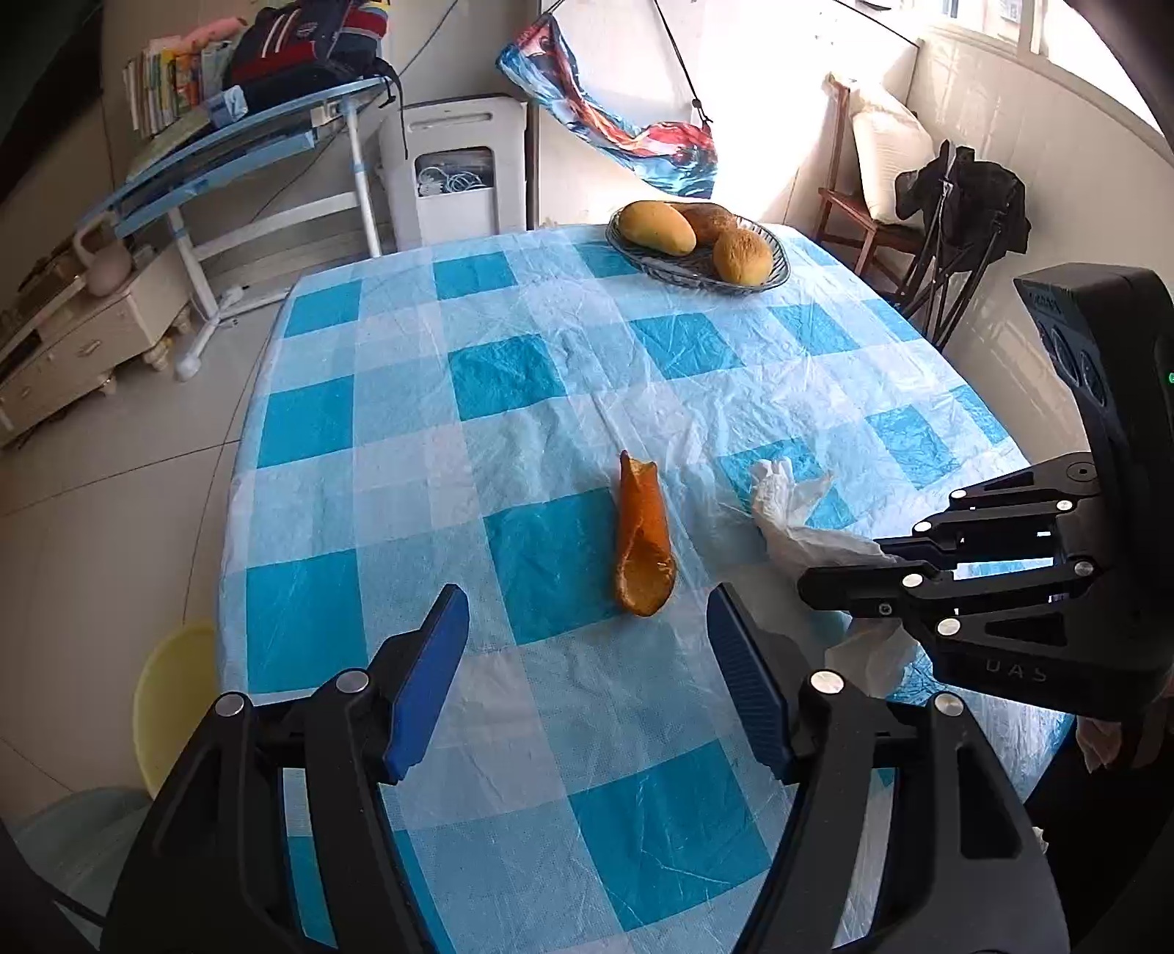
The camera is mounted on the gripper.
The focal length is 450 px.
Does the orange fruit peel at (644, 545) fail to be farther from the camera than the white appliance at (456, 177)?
Yes

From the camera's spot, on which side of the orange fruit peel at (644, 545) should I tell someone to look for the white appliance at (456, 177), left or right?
Left

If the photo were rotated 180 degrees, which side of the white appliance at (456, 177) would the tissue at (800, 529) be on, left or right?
Left

